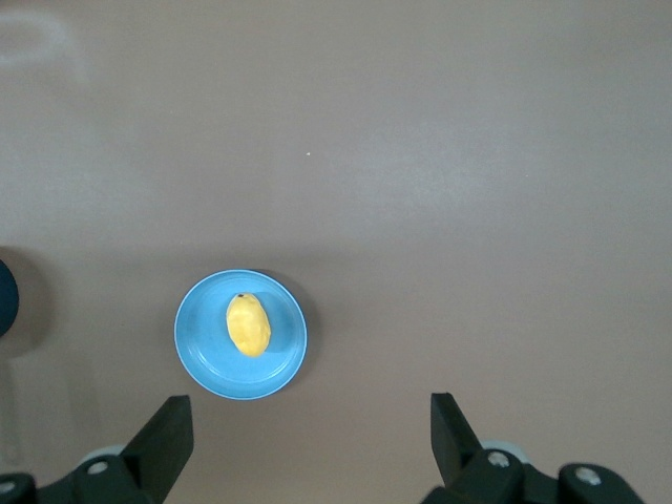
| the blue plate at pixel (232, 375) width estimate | 0.20 m |
